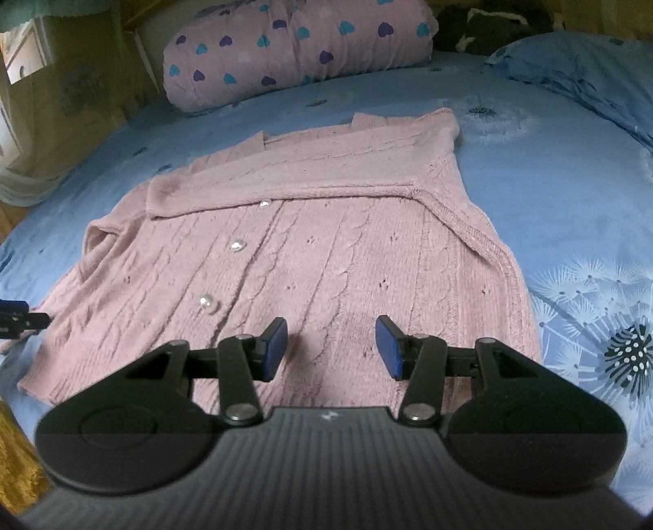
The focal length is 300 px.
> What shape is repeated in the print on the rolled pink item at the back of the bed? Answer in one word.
Hearts
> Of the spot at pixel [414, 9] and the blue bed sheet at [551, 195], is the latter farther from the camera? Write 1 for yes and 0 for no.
0
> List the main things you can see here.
There is a pink knitted cardigan, a blue patterned bed sheet, a blue pillow, a pink printed roll, and a black gripper with blue-tipped fingers.
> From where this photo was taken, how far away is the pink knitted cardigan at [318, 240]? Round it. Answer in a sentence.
The distance between the camera and the pink knitted cardigan at [318, 240] comes out to 0.24 metres.
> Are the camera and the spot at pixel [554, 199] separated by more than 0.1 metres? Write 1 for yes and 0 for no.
1
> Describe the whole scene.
A pink knitted garment with pearly buttons is spread out on a bed covered with a blue, flower-patterned sheet. Behind it are a rolled pink item with a printed pattern and a blue pillow. A dark gripper with blue-tipped fingers reaches in from the bottom of the view.
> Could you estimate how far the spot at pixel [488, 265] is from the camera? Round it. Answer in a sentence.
The range from the camera to the spot at pixel [488, 265] is 0.17 metres.
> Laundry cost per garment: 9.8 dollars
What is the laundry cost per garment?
The laundry cost is 9.8 dollars per garment.
